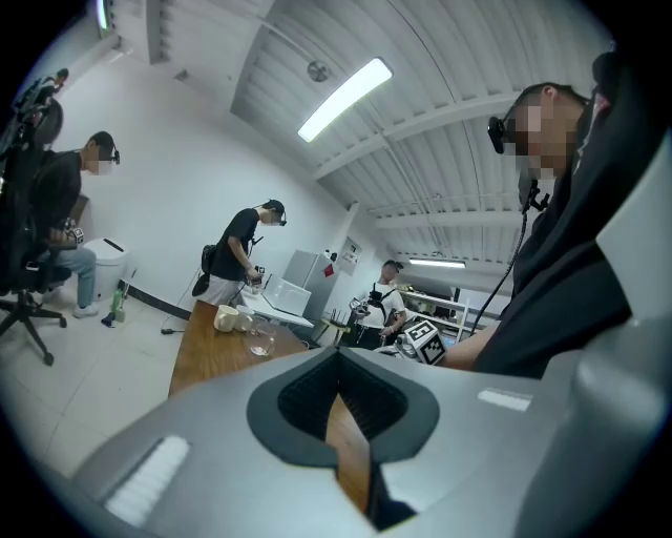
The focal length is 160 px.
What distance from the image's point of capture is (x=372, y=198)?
2.655 metres

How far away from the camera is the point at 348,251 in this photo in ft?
9.369

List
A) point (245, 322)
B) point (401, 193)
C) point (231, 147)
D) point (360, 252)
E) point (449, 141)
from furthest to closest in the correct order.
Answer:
point (360, 252), point (401, 193), point (231, 147), point (449, 141), point (245, 322)

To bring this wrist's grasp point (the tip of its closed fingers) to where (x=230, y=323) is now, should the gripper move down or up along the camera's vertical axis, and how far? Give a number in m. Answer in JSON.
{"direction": "down", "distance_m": 0.176}

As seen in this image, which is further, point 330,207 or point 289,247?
point 330,207

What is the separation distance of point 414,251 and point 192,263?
14.143ft

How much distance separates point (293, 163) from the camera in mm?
2164

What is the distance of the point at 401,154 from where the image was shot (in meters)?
1.610

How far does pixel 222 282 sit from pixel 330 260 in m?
1.303

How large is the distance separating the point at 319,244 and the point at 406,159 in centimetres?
178.2

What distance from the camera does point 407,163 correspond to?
66.26 inches

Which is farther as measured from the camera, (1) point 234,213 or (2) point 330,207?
(2) point 330,207

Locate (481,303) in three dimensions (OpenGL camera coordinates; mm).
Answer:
(3697, -906, -3138)

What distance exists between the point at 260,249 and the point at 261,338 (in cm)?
175.4

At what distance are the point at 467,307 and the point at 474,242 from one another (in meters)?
1.197

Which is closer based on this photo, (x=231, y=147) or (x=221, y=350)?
(x=221, y=350)

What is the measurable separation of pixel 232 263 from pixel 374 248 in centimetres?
277.4

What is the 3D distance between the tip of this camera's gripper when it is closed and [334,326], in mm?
2290

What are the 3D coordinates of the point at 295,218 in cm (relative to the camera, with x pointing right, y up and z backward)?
(-60.1, 75.0, -231.1)

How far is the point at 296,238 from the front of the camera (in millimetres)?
2359

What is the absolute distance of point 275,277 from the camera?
59.24 inches

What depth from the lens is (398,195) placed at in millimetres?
2318

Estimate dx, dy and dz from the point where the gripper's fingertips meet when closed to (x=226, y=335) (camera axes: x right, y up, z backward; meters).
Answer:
(-0.442, -0.219, -0.423)

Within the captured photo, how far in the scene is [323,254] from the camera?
200.0 centimetres

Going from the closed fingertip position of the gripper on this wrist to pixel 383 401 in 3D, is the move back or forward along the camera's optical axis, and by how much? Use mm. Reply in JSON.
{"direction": "back", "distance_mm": 43}

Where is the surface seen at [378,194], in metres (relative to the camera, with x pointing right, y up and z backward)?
(0.734, 1.234, -2.513)

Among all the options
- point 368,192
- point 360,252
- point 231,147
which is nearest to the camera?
point 231,147
